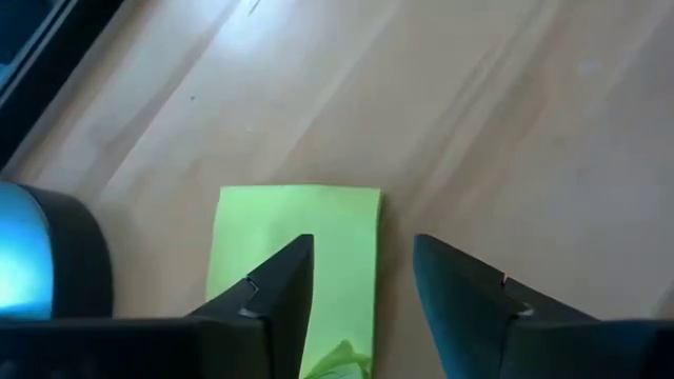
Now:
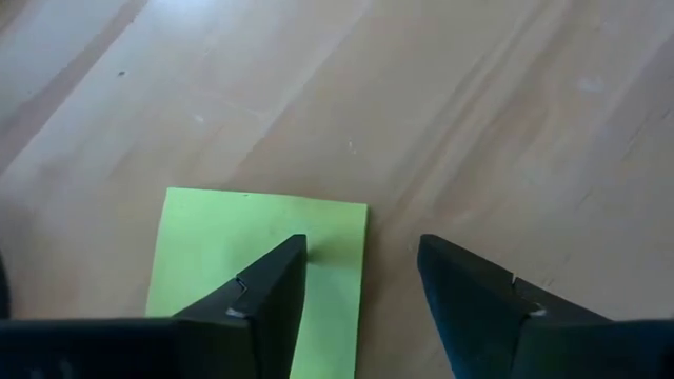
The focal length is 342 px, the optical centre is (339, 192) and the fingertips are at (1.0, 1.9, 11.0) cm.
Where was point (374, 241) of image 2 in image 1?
[393, 220]
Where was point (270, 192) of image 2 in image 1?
[305, 182]
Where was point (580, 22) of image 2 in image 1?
[573, 15]
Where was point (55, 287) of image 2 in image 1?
[144, 275]
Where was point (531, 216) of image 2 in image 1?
[531, 194]
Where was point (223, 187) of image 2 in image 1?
[268, 182]
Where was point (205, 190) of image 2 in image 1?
[252, 186]
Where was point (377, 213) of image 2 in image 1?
[394, 196]
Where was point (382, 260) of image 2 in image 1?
[401, 237]
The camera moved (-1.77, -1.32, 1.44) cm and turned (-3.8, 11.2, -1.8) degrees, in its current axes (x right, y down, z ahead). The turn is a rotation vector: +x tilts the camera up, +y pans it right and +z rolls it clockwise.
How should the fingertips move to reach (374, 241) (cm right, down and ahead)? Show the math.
Same point in image 1: (393, 220)
Lens distortion: small
Corrected for the turn = (393, 220) rotated by (3.8, -11.2, 1.8) degrees = (325, 198)
Parallax in x = 325 − 374 = -49 px
Pixels from centre = 325 − 339 = -14 px
Depth = (focal length × move right − pixels from centre × move ahead) ÷ parallax = (342 × (-1.77) − (-14) × 1.44) ÷ (-49) = (-605.34 − (-20.16)) ÷ (-49) = -585.18 ÷ (-49) = 11.9 cm
Right of the camera = (x − centre x) × depth ÷ focal length = (374 − 339) × 11.9 ÷ 342 = 1.2 cm
Down from the camera = (y − centre y) × depth ÷ focal length = (241 − 192) × 11.9 ÷ 342 = 1.7 cm
Offset = (right, down, depth) − fingertips = (1.2, 1.7, 11.9) − (1.0, 1.9, 11.0) = (0.2, -0.2, 0.9) cm
Between the fingers? maybe
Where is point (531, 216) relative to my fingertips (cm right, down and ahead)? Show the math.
Same point in image 1: (531, 194)
Lens distortion: small
Corrected for the turn = (531, 194) rotated by (3.8, -11.2, 1.8) degrees = (451, 177)
Parallax in x = 451 − 531 = -80 px
Pixels from centre = 451 − 339 = 112 px
Depth = (focal length × move right − pixels from centre × move ahead) ÷ parallax = (342 × (-1.77) − 112 × 1.44) ÷ (-80) = (-605.34 − 161.28) ÷ (-80) = -766.62 ÷ (-80) = 9.6 cm
Right of the camera = (x − centre x) × depth ÷ focal length = (531 − 339) × 9.6 ÷ 342 = 5.4 cm
Down from the camera = (y − centre y) × depth ÷ focal length = (216 − 192) × 9.6 ÷ 342 = 0.7 cm
Offset = (right, down, depth) − fingertips = (5.4, 0.7, 9.6) − (1.0, 1.9, 11.0) = (4.4, -1.2, -1.4) cm
Between the fingers? maybe
